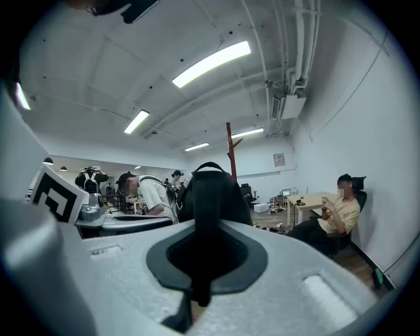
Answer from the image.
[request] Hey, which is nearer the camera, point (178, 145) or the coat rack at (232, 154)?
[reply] The nearer one is the coat rack at (232, 154).
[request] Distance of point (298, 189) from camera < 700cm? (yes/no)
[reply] Yes.
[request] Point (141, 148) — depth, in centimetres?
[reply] Somewhere near 360.2cm.
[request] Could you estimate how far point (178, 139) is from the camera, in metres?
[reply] Looks like 4.476m.
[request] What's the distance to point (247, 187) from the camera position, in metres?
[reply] The depth is 4.208m.
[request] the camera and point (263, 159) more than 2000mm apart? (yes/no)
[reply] Yes.
